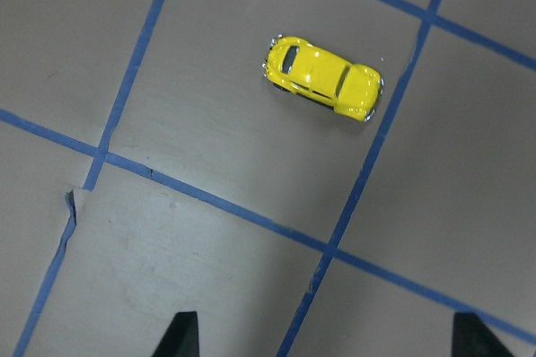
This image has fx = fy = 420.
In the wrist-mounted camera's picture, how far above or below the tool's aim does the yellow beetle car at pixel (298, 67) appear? up by 12.9 cm
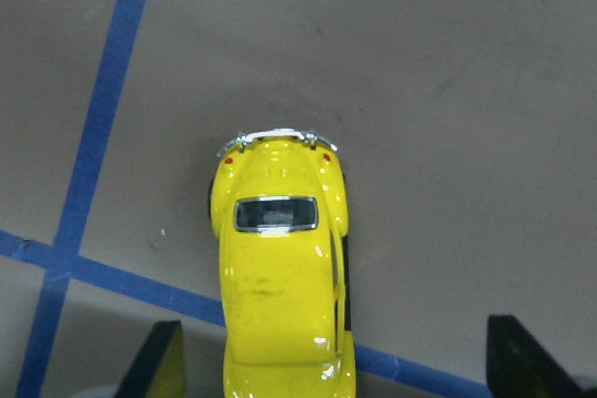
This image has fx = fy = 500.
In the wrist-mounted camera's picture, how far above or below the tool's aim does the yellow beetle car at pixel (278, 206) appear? up by 4.0 cm
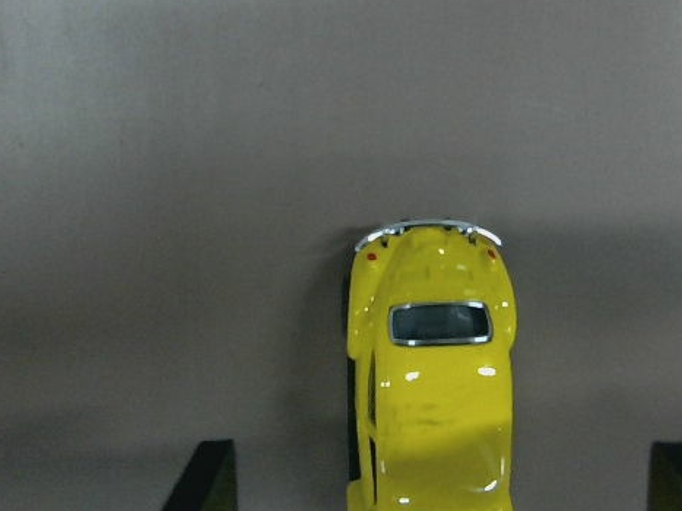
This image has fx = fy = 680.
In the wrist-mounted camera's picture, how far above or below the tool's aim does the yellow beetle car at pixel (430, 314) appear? up by 3.3 cm
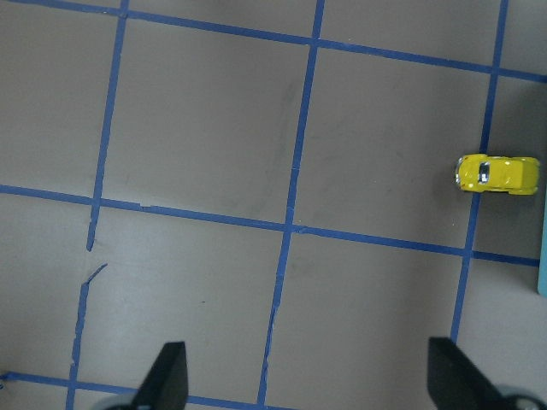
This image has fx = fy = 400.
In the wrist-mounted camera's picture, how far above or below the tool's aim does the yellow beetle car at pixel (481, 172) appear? up by 6.7 cm
